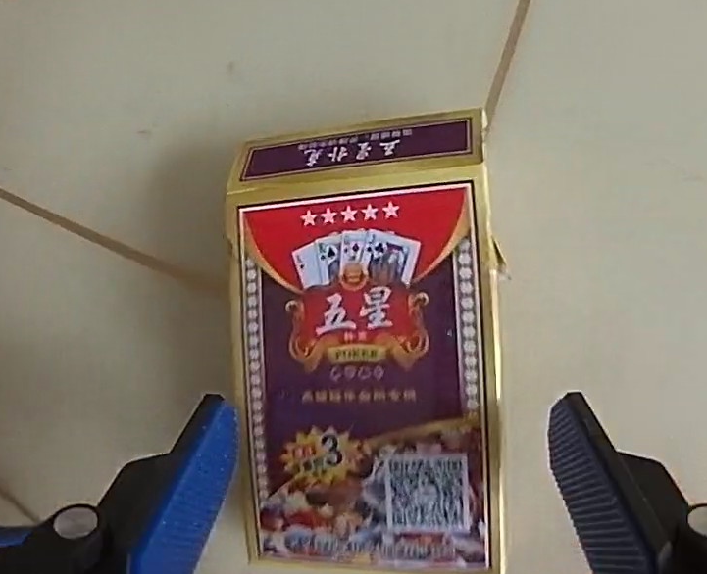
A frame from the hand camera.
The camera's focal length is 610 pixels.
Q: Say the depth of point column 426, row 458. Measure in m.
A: About 0.120 m.
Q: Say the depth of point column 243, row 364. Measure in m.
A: About 0.135 m.
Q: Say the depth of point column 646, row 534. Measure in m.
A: About 0.072 m.
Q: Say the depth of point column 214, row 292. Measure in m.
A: About 0.165 m.
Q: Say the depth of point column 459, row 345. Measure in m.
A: About 0.119 m.
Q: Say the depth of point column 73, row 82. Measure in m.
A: About 0.194 m.
